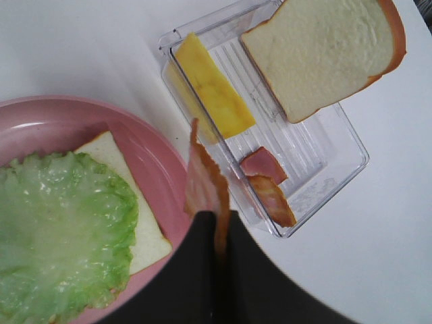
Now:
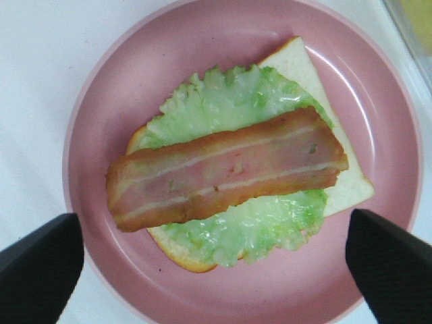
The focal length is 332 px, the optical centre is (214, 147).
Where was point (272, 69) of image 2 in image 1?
[85, 155]
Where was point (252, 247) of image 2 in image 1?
[64, 310]
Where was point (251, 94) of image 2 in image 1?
[65, 174]
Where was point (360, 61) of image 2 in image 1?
[158, 149]
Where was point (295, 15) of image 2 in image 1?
[107, 115]
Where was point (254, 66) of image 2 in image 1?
[69, 152]
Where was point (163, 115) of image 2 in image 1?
out of view
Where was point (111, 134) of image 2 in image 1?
out of view
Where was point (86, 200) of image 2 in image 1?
out of view
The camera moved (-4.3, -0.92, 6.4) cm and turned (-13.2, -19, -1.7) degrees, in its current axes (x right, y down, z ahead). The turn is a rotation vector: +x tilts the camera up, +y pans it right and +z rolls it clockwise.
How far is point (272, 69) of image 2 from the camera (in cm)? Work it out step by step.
Same point in image 1: (85, 155)
Lens distortion: small
Without the rotation = (85, 155) rotated by (13.2, 19, 1.7) degrees = (201, 77)
Disparity in x = 201 − 272 = -71 px
Pixels from centre = 201 − 214 = -13 px
Depth = (focal length × move right − pixels from centre × move ahead) / disparity = (332 × (-4.3) − (-13) × 6.4) / (-71) = (-1427.6 − (-83.2)) / (-71) = -1344.4 / (-71) = 18.9 cm
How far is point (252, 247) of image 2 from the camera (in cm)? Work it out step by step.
Same point in image 1: (64, 310)
Lens distortion: small
Without the rotation = (64, 310) rotated by (13.2, 19, 1.7) degrees = (187, 212)
Disparity in x = 187 − 252 = -65 px
Pixels from centre = 187 − 214 = -27 px
Depth = (focal length × move right − pixels from centre × move ahead) / disparity = (332 × (-4.3) − (-27) × 6.4) / (-65) = (-1427.6 − (-172.8)) / (-65) = -1254.8 / (-65) = 19.3 cm
